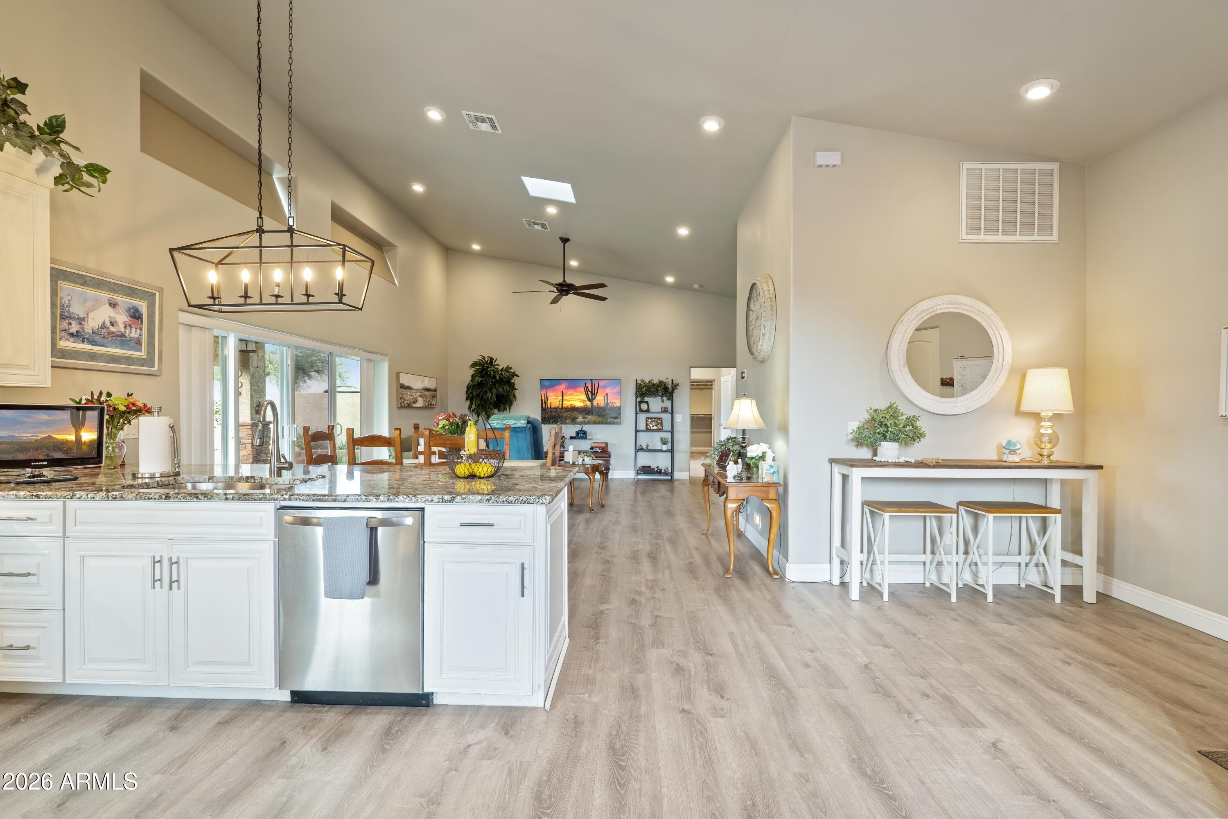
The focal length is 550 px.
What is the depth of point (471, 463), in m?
2.771
